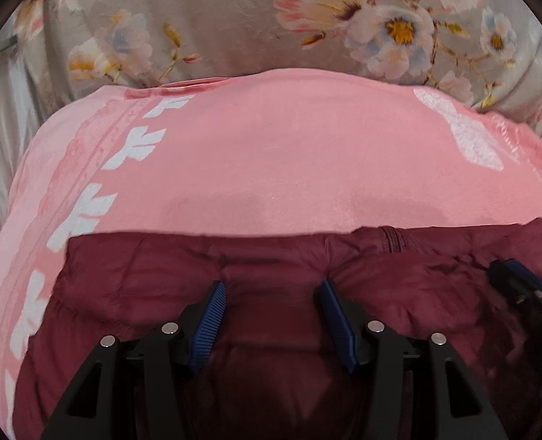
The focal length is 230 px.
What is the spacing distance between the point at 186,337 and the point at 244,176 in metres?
0.185

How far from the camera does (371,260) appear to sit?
128 millimetres

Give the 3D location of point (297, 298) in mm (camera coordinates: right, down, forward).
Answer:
(15, 43, 118)

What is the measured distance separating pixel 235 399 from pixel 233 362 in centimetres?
1.9

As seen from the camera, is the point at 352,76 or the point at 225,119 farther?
the point at 352,76

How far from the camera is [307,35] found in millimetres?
331

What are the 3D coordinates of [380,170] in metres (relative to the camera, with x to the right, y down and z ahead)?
(0.120, -0.055, 0.222)

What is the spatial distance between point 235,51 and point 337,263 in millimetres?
463

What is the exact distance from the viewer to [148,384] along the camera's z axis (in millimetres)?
44

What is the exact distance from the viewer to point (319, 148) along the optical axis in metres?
0.252

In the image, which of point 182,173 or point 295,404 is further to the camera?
point 182,173

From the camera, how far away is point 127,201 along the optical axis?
0.223 metres

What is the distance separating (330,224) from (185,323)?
0.139 metres

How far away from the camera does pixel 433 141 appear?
0.836 feet

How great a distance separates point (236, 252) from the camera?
140 mm

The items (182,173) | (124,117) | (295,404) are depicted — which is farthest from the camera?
(124,117)

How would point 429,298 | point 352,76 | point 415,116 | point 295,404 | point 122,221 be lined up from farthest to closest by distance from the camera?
point 352,76
point 415,116
point 122,221
point 429,298
point 295,404

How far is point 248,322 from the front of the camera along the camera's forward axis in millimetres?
105

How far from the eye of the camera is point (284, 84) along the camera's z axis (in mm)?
352

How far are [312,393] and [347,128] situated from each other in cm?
29.3

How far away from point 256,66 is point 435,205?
1.437 ft

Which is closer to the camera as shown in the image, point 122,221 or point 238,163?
point 122,221

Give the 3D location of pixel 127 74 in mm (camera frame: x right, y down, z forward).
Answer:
(-357, -367, 386)
